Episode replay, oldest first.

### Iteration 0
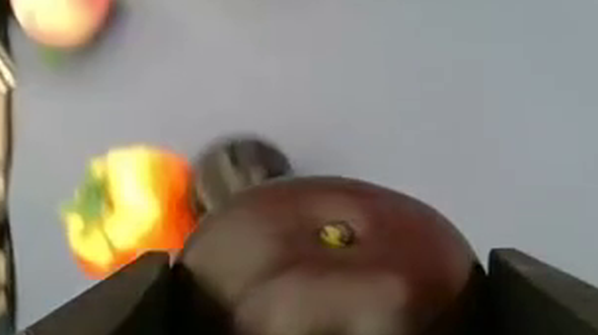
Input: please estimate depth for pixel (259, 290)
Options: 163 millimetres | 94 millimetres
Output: 94 millimetres
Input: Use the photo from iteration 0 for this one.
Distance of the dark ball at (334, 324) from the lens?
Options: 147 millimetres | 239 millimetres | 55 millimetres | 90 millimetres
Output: 90 millimetres

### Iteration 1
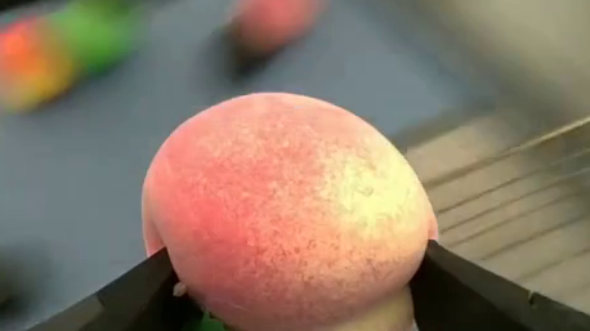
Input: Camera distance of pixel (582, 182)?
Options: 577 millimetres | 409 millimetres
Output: 409 millimetres
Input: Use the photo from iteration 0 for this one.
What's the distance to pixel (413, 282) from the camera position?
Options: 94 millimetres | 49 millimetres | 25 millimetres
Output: 94 millimetres

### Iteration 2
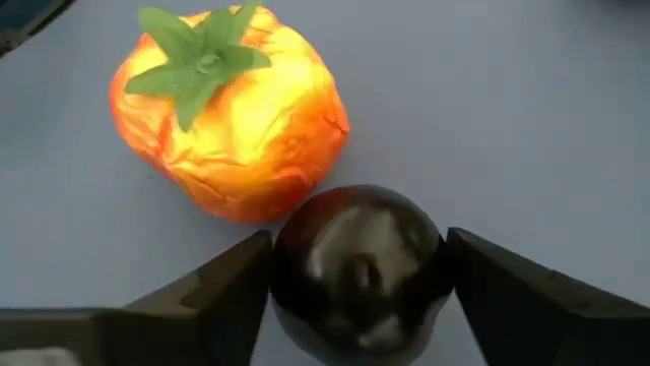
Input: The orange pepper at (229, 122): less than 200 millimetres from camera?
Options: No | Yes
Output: Yes
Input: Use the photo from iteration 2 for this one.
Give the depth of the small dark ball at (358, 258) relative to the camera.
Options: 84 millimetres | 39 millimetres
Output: 84 millimetres

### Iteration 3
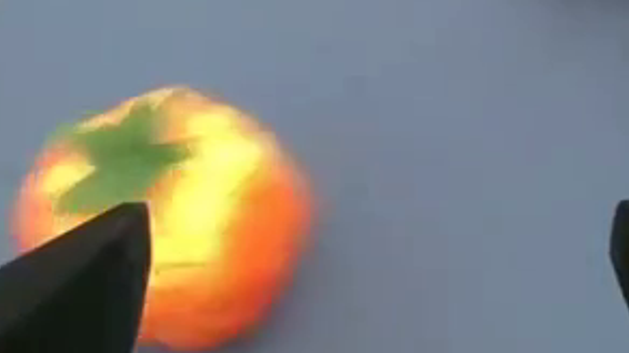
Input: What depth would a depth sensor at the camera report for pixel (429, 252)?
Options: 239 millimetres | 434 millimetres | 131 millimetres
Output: 239 millimetres
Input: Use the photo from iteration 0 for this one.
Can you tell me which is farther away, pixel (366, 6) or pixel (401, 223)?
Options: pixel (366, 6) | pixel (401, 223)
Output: pixel (366, 6)

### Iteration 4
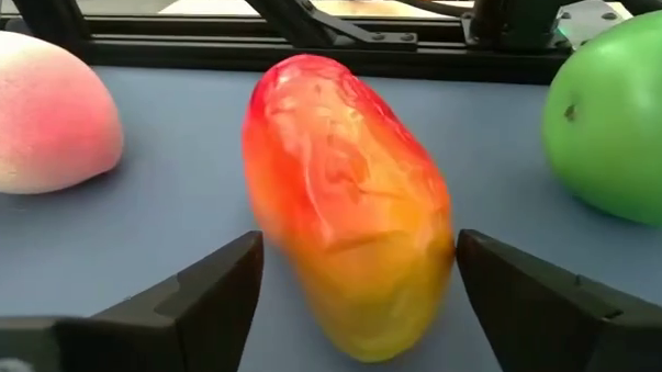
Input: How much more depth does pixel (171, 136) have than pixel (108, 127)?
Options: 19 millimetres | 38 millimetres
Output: 38 millimetres
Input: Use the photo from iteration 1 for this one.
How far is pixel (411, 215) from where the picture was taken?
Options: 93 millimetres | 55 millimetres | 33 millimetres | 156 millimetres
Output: 93 millimetres
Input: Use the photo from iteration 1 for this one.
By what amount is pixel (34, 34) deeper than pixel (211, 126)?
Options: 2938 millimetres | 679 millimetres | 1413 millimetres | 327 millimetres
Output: 327 millimetres
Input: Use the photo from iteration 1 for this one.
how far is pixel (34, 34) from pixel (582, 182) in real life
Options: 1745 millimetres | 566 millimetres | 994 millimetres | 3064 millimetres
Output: 566 millimetres
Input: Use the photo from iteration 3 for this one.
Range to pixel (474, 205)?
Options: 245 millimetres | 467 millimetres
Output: 245 millimetres
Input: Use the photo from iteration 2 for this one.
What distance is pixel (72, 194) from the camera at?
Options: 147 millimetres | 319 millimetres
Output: 147 millimetres
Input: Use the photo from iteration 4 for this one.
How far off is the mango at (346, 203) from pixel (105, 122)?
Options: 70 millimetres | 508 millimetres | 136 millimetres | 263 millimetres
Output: 136 millimetres
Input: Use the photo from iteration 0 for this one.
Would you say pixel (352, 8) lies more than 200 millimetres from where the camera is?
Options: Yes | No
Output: Yes
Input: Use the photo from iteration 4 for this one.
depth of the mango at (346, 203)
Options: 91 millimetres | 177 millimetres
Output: 91 millimetres
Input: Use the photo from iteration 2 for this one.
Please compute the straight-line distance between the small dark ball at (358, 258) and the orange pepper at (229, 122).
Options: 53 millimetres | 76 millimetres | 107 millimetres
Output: 53 millimetres
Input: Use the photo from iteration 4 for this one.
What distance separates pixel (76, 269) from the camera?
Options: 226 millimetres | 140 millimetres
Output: 140 millimetres
